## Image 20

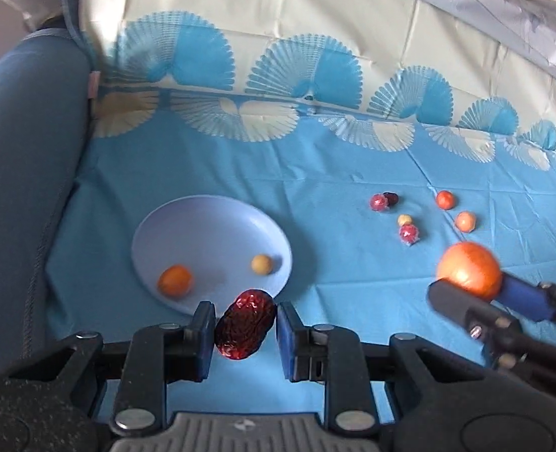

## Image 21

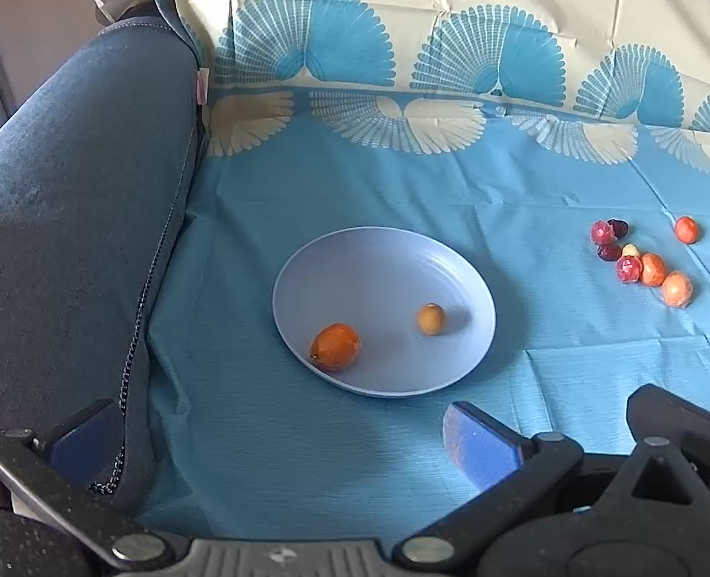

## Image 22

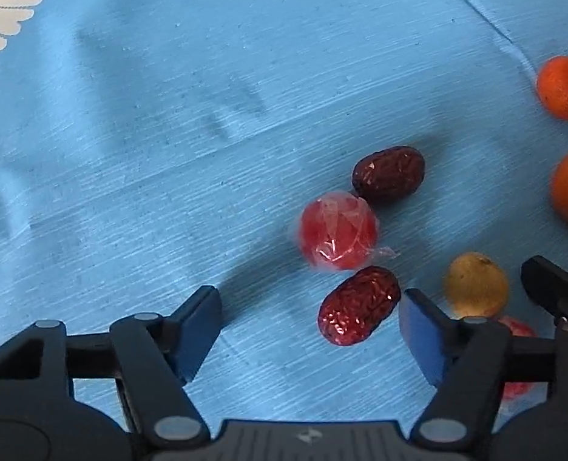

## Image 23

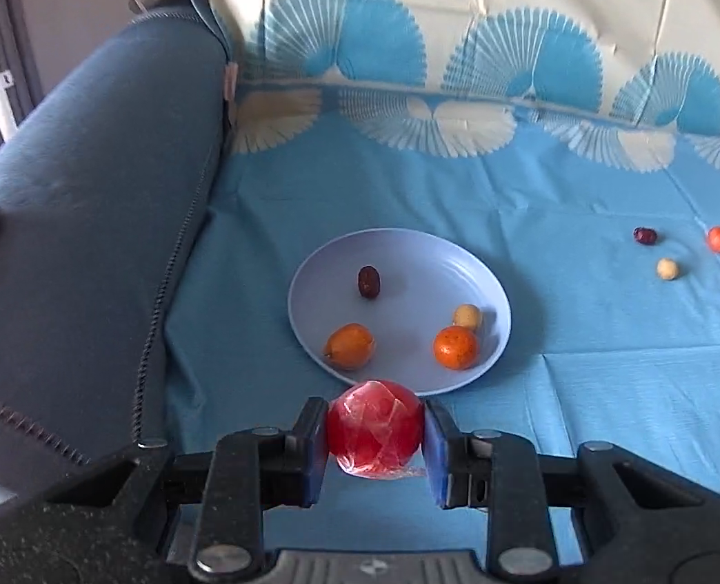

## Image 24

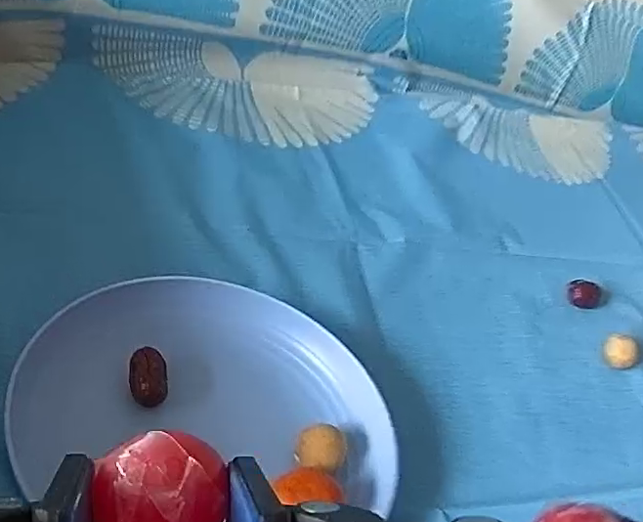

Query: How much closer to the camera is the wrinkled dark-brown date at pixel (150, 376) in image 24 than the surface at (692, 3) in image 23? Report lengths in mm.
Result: 267 mm
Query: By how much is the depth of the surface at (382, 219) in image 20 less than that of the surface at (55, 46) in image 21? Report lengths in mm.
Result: 155 mm
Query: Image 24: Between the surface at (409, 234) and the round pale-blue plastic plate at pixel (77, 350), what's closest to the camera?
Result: The round pale-blue plastic plate at pixel (77, 350)
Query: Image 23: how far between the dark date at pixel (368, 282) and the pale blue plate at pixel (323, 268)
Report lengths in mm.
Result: 45 mm
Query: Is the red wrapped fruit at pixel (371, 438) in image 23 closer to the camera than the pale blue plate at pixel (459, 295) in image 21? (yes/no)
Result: Yes
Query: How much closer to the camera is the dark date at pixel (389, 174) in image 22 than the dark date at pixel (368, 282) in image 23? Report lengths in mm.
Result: 303 mm
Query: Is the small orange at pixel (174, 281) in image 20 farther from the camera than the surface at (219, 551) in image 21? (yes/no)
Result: Yes
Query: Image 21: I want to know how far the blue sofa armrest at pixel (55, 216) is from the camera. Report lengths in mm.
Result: 305 mm
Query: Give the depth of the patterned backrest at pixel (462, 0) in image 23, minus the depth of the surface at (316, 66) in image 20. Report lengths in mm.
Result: -110 mm
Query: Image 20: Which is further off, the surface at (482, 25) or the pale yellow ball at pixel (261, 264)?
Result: The surface at (482, 25)
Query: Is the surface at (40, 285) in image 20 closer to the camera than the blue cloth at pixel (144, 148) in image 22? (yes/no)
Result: No
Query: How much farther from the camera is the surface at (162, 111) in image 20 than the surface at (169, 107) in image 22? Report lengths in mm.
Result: 506 mm
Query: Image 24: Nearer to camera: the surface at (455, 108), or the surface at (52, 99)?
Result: The surface at (52, 99)
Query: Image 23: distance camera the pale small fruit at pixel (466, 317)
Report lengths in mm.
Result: 450 mm
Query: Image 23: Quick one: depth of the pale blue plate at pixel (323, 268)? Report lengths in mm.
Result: 488 mm
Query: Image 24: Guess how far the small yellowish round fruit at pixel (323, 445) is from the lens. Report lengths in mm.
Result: 363 mm
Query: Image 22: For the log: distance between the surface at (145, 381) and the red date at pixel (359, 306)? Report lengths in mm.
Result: 88 mm
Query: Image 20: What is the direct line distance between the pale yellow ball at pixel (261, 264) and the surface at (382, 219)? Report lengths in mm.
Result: 254 mm
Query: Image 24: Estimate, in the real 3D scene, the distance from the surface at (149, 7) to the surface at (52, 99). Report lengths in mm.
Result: 128 mm
